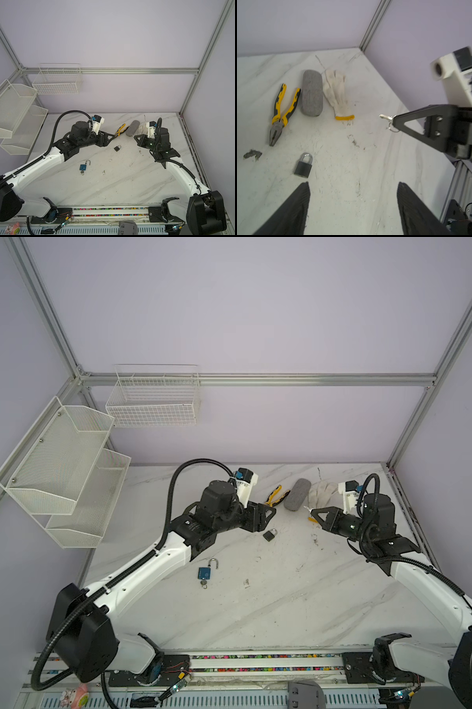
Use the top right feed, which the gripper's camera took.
**Question:** Which direction and how far sideways to align the fingertips with the dark grey padlock at (303, 168)? Roughly is fine. Tell me briefly.
**Answer:** 12 centimeters to the left, more or less.

**Question:** What is the projected distance from the fingertips to the dark grey padlock at (303, 168) along the approach direction? Roughly is fine. Tell me briefly.
**Answer:** 16 centimeters along the approach axis.

